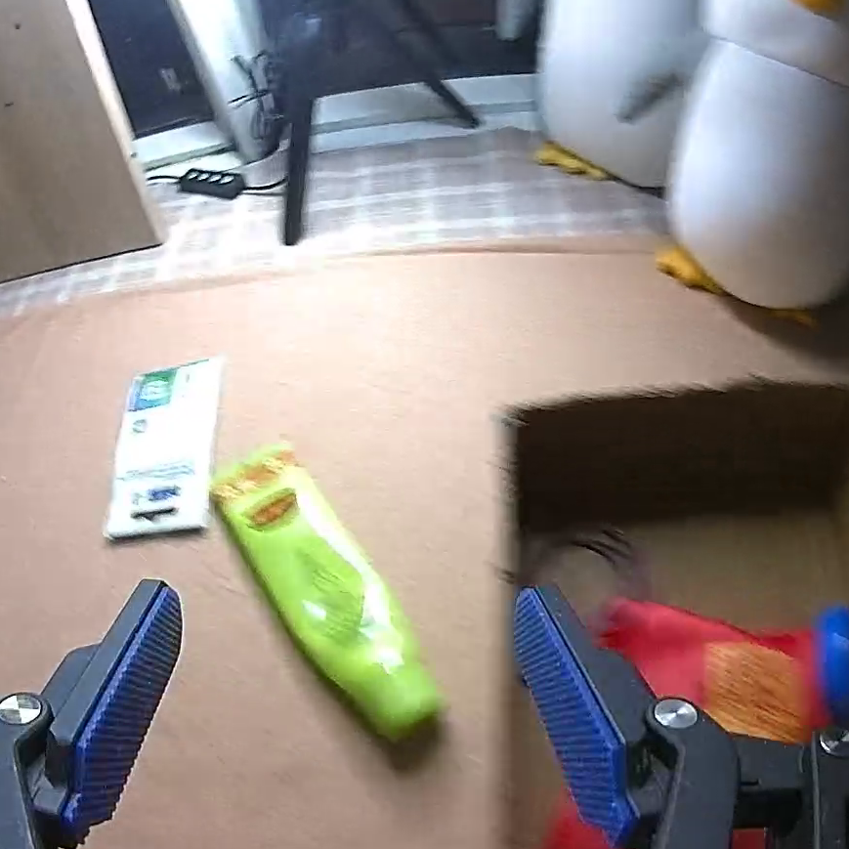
Estimate the distance between the camera and the cardboard box.
(1) 0.332 meters (2) 0.220 meters (3) 0.503 meters
2
How far off is the green tube at x=322, y=586 from the cardboard box at x=768, y=503?
(1) 0.202 meters (2) 0.116 meters
1
Set the gripper width for the green tube: how wide is it?
(1) 0.043 meters (2) 0.294 meters (3) 0.082 meters (4) 0.155 meters
1
